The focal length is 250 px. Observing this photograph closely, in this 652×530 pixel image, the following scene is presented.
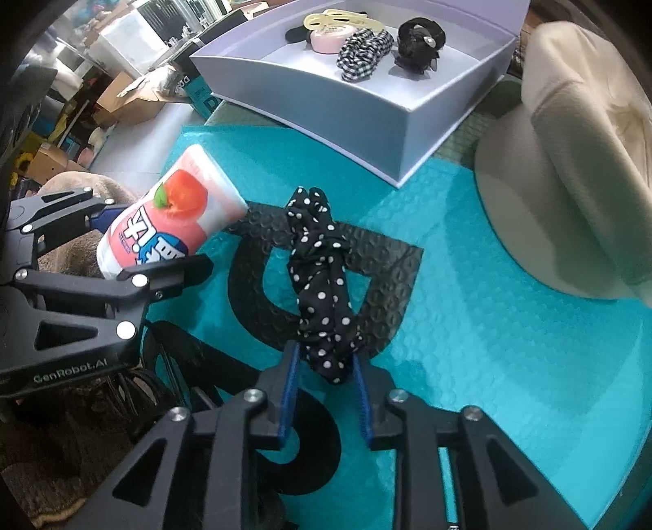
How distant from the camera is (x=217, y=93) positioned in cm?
18.0

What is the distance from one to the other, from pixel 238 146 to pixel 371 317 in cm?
16.3

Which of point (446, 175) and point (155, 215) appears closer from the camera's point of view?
point (155, 215)

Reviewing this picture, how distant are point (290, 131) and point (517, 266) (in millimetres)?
179

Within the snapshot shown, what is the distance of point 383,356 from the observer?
126 mm

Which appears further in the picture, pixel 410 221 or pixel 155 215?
pixel 410 221

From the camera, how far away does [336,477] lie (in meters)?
0.120

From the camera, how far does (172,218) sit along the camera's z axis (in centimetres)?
10.8

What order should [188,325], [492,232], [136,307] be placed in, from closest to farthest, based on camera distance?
[136,307] < [492,232] < [188,325]

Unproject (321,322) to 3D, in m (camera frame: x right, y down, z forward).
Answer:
(-0.004, 0.018, 0.120)

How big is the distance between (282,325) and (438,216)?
0.109m

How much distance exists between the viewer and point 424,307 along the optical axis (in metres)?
0.126

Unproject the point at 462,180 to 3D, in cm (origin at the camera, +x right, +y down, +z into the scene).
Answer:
(8.3, -6.4, 13.1)

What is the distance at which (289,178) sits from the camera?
154 mm

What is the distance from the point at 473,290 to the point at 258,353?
0.419ft

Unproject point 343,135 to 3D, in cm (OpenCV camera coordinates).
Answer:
(0.8, -8.6, 12.7)

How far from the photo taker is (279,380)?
92 mm

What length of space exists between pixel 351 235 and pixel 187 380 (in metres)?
0.145

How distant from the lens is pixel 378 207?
0.139 m

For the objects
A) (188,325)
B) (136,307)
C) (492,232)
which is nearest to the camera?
(136,307)

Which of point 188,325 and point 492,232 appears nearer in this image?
point 492,232

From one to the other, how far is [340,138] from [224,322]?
0.134m

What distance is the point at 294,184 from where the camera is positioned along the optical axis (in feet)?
0.500
